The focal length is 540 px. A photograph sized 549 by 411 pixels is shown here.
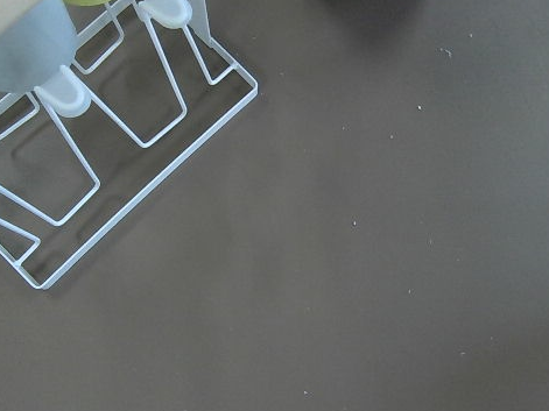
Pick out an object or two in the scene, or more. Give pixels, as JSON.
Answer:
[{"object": "white wire rack", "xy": [69, 168]}]

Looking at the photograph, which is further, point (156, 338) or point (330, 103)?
point (330, 103)

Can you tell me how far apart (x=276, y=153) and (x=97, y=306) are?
0.179 m

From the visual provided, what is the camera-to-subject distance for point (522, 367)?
0.406m

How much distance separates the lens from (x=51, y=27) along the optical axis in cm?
32.0

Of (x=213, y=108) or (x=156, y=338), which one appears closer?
(x=156, y=338)

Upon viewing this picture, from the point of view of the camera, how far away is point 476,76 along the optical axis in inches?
17.76

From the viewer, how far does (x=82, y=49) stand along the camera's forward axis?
43.4 centimetres

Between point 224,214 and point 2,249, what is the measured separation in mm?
165

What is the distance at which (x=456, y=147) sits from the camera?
0.438 metres

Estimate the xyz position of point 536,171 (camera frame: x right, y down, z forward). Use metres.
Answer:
(0.210, -0.027, 0.438)

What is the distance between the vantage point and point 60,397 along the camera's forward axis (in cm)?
38.2

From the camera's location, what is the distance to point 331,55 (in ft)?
1.467

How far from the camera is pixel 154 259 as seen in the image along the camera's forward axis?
15.98 inches

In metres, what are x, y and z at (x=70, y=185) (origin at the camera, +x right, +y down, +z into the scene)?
(-0.156, -0.015, 0.412)

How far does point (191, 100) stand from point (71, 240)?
0.466ft

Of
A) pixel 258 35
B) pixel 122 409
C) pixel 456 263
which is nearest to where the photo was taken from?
pixel 122 409

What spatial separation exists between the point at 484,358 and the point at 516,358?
2.5cm
